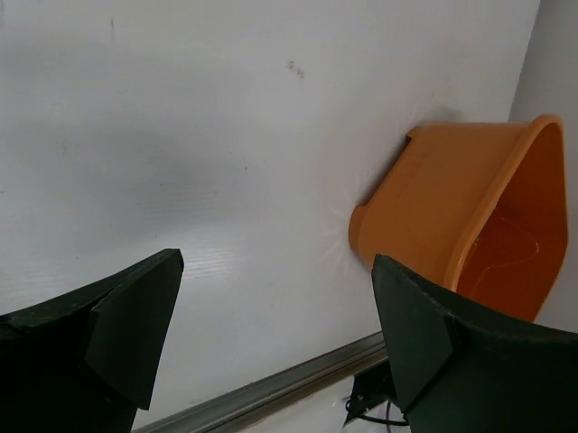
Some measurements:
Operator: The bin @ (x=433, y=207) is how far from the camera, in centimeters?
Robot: 39.7 centimeters or so.
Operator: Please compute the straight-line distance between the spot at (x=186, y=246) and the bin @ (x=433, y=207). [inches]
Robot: Around 10.7 inches, point to point.
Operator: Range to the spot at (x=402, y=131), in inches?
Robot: It's roughly 19.8 inches from the lens.
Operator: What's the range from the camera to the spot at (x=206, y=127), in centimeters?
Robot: The camera is 32.4 centimeters from the spot at (x=206, y=127).
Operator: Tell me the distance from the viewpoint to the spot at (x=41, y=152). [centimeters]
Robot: The depth is 25.3 centimeters.
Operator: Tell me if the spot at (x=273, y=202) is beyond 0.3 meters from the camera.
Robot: Yes.
